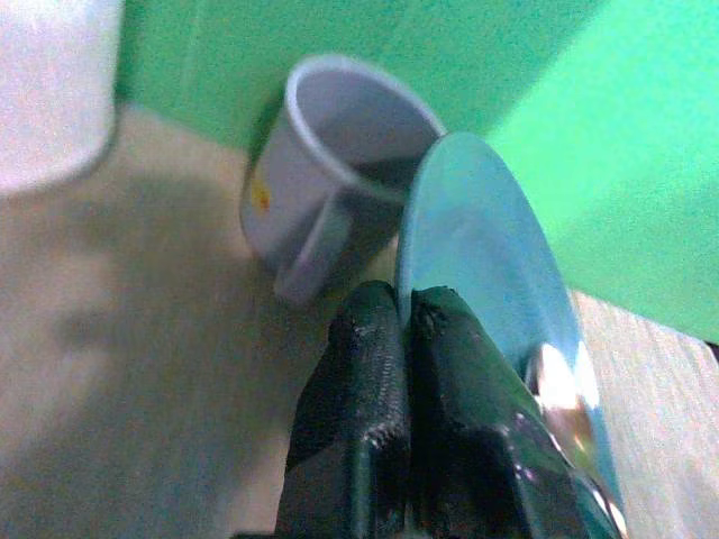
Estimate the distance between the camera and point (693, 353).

The scene depth at point (693, 353) is 16.0 inches.

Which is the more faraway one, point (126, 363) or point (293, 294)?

Between point (126, 363) and point (293, 294), the greater distance from the camera belongs to point (293, 294).

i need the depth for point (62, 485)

The distance from the camera to point (62, 485) is 5.7 inches.

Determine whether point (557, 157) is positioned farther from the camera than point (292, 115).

yes

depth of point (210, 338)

Relative to the camera, point (210, 338) sits at a depth of 7.8 inches.

